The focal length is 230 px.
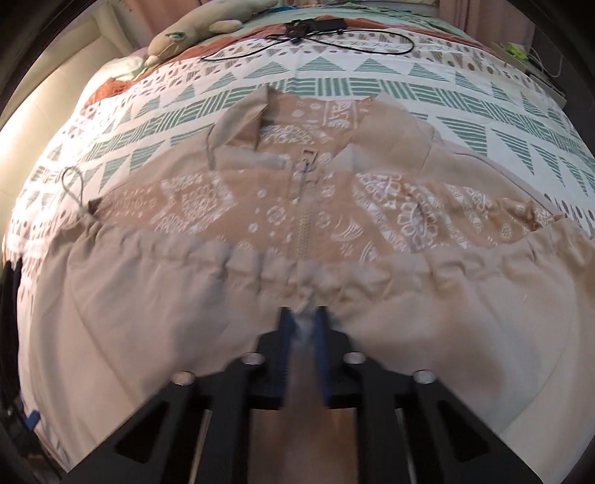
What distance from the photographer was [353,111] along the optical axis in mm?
192

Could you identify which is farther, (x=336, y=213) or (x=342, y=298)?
(x=336, y=213)

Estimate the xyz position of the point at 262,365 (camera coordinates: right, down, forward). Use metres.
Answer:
(-0.013, 0.038, 0.073)

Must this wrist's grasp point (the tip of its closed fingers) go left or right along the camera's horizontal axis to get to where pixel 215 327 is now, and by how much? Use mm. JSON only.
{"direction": "left", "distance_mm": 49}

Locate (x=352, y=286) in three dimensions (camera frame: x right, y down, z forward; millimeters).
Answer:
(29, 17, 125)

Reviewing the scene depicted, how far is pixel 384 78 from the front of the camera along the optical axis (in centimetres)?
22.4

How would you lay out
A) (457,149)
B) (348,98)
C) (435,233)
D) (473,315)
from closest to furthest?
1. (473,315)
2. (435,233)
3. (457,149)
4. (348,98)

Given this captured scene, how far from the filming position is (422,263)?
0.407 ft

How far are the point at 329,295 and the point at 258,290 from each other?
0.040 metres

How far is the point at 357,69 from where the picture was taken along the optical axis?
241 millimetres

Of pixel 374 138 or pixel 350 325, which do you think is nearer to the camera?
pixel 350 325

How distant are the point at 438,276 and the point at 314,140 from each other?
5.72 inches

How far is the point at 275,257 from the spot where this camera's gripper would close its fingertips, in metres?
0.040

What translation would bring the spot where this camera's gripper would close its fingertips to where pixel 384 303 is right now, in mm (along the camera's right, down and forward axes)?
(45, -11, -11)

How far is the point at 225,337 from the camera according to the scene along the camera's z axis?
11.6cm

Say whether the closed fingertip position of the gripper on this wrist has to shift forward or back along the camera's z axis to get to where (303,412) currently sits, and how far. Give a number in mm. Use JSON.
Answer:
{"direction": "back", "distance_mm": 35}

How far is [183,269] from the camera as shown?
13.8 centimetres

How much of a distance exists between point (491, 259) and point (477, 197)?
0.054 m

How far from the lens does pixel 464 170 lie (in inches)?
5.80

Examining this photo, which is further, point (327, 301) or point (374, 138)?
point (374, 138)

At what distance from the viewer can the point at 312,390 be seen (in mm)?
100

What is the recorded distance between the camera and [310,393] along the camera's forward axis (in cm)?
9.9

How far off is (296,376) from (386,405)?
61 mm

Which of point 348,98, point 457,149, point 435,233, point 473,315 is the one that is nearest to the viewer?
point 473,315

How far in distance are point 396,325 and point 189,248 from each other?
0.137 meters

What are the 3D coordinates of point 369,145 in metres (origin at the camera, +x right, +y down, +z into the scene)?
(0.057, -0.091, 0.168)

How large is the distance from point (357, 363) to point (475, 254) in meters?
0.113
